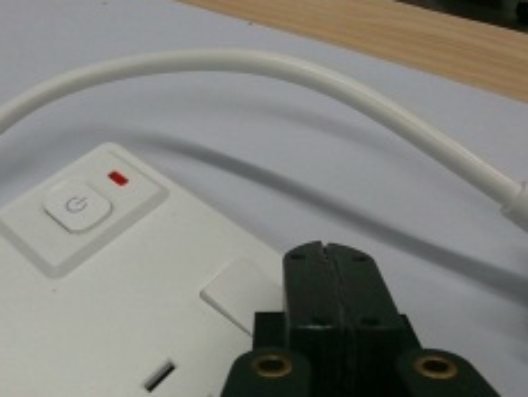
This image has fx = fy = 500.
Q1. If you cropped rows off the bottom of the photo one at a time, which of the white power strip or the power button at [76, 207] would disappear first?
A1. The white power strip

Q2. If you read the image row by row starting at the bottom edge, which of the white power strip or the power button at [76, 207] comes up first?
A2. The white power strip

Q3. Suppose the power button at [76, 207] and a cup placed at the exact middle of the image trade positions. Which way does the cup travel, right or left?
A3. Left

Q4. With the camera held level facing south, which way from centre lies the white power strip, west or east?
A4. East

